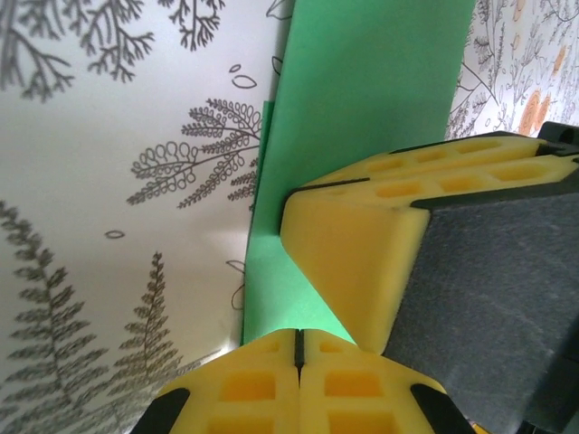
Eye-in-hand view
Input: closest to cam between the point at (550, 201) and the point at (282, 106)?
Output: the point at (550, 201)
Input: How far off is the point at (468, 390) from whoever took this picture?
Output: 7.6 cm
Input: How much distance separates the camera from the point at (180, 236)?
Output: 7.4 cm
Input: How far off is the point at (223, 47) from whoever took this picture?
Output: 6.7 cm
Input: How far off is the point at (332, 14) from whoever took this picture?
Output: 8.2 cm
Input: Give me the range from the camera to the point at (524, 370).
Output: 7.3 cm
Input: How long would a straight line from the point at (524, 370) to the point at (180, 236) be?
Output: 7.7 cm
